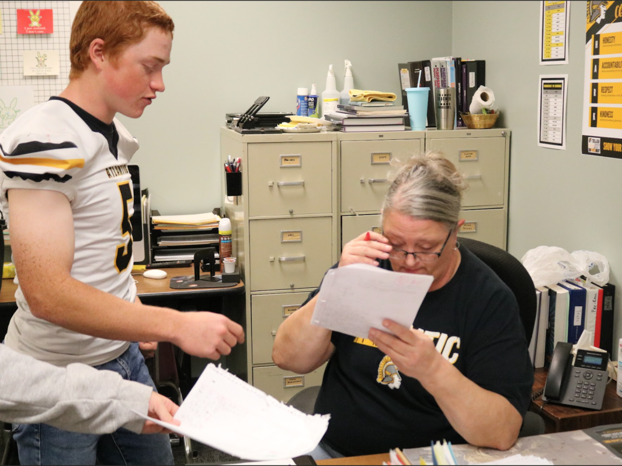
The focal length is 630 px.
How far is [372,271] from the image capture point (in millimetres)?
1139

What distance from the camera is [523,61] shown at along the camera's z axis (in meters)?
2.78

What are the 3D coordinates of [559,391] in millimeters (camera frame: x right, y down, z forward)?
(787, 503, 2010)

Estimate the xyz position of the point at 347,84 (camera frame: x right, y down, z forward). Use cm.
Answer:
(19, -78, 331)

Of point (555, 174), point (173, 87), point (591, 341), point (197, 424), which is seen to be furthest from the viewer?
point (173, 87)

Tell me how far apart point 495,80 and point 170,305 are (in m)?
1.87

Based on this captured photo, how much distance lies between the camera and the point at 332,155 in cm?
278

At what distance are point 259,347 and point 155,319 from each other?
1622 mm

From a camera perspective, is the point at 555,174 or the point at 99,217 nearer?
the point at 99,217

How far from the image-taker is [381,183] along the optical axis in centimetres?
287

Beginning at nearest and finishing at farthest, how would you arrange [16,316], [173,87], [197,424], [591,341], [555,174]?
[197,424], [16,316], [591,341], [555,174], [173,87]

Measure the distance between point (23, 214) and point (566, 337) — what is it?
187 cm

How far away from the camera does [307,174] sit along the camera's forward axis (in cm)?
278

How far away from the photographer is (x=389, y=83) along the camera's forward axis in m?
3.44

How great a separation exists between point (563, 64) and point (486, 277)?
1380 millimetres

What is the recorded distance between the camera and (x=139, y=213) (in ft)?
9.12

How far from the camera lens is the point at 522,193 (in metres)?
2.89

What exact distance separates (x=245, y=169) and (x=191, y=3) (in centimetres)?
103

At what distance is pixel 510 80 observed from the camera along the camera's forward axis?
289cm

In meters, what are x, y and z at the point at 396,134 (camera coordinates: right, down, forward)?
(0.38, -0.44, 2.85)

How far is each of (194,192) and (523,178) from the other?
1.63m

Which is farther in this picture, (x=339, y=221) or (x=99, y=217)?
(x=339, y=221)
